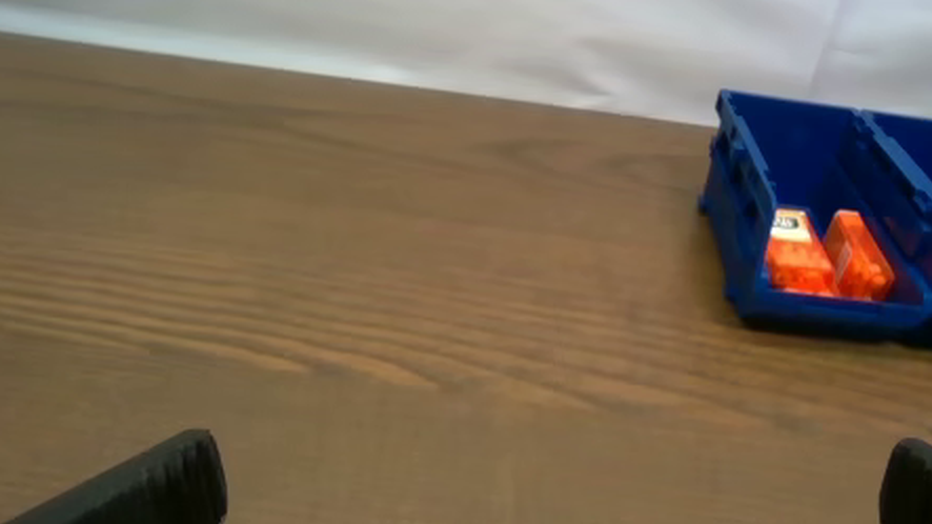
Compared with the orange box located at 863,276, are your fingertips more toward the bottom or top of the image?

bottom

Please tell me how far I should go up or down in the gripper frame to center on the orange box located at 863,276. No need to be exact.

11 centimetres down

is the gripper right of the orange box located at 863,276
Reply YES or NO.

NO

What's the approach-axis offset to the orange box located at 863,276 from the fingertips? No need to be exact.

26 centimetres

